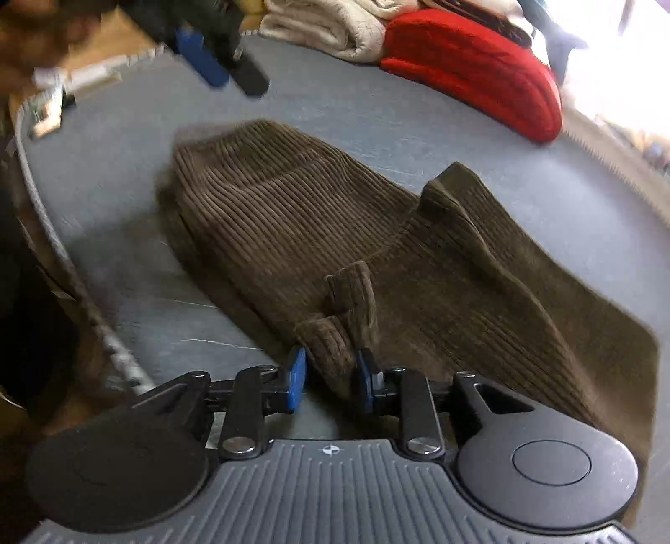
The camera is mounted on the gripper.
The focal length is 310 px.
1. Is the gap between the camera and the bunched hem at pixel (336, 331) smaller than 0.058 meters? Return a boolean.
False
2. Is the gap between the camera and the pants at pixel (294, 216) smaller than 0.14 meters? Return a boolean.
False
3. Is the gap between the camera and the spot at pixel (439, 230) smaller than 0.13 meters? Return a boolean.
False
4. Is the gap between the camera and the spot at pixel (91, 314) smaller than 0.07 meters? Return a boolean.
False
